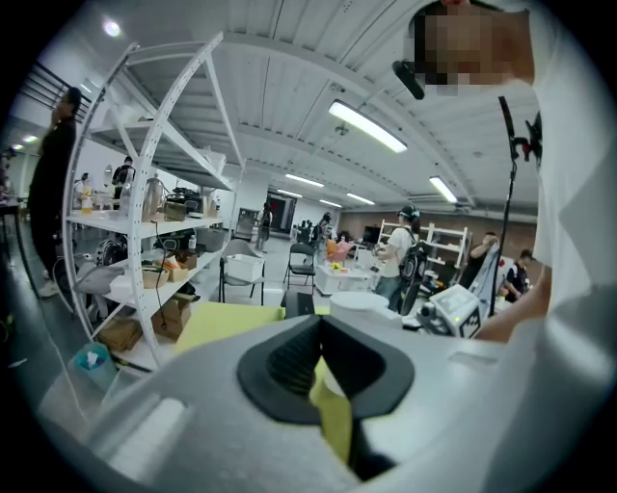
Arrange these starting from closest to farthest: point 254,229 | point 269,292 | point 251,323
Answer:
point 251,323, point 269,292, point 254,229

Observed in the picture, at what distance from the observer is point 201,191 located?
6.041 feet

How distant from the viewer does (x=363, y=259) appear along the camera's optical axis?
11.050 ft

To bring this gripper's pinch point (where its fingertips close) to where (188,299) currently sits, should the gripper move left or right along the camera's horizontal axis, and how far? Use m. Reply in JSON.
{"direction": "left", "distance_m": 0.930}

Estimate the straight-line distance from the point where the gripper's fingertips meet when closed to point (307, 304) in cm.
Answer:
48.6

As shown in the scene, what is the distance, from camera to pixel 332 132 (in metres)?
2.286

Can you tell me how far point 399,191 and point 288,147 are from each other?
11.186ft

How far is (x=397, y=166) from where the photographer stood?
111.54 inches

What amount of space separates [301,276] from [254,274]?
65.46 inches

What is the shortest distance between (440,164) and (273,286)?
389.4cm

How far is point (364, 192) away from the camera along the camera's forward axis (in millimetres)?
4827

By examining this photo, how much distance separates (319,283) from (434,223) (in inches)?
160.26

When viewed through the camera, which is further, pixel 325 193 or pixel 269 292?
pixel 325 193

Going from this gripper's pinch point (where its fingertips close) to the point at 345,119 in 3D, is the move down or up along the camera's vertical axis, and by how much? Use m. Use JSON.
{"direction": "up", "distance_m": 1.596}

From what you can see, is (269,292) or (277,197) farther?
(277,197)

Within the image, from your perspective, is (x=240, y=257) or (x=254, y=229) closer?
(x=240, y=257)

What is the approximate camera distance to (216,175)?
106.1cm

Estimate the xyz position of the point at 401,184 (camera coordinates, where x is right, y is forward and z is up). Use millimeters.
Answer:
(2462, 3721, 1766)

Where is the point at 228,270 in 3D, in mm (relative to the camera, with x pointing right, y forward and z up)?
(-957, 1409, -274)

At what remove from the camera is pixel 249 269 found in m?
1.387

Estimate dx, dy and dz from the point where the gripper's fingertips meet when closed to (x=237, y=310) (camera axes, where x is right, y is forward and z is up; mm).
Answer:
(-339, 422, -222)

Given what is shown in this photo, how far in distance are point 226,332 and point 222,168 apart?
1579mm

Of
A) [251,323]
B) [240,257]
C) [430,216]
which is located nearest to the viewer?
[251,323]

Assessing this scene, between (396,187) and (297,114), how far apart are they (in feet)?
11.265

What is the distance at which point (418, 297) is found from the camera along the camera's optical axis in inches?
127.02

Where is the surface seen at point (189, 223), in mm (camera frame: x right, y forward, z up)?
(-821, 755, 135)

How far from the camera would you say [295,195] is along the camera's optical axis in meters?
4.825
